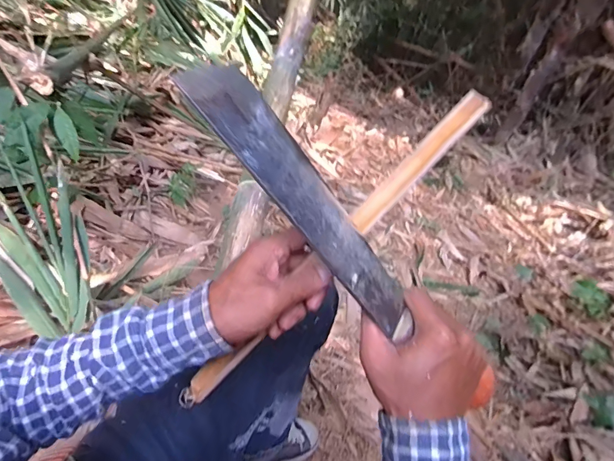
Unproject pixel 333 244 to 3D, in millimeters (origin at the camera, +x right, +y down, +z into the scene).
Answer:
(18, 10, 295)

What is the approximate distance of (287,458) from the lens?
0.815 m

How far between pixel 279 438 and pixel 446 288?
113.4cm

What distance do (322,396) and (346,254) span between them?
0.835 m

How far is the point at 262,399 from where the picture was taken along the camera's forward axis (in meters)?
0.528

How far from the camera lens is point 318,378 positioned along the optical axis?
1130 mm

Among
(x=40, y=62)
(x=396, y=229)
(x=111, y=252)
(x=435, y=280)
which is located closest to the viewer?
(x=40, y=62)

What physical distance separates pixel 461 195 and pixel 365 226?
7.943 feet

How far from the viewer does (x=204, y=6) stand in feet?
6.835

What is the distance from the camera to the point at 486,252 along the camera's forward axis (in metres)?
2.084

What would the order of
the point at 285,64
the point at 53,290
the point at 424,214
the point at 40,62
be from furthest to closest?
the point at 424,214 → the point at 285,64 → the point at 53,290 → the point at 40,62

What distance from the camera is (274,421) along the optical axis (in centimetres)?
69.1

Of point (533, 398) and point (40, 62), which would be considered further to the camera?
point (533, 398)

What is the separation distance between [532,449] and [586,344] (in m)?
0.374

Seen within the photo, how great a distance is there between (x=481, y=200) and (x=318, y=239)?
97.85 inches

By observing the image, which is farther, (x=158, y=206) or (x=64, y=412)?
(x=158, y=206)

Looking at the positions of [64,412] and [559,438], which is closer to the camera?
[64,412]

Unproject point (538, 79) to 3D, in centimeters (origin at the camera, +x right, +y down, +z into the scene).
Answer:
(134.3, -88.1, 244.9)

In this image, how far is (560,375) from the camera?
122.1 cm

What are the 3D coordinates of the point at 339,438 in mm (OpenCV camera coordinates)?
(72, 472, 924)

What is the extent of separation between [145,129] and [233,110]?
4.771ft

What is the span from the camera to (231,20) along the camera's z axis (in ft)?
7.268

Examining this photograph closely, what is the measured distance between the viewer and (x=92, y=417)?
0.333 m
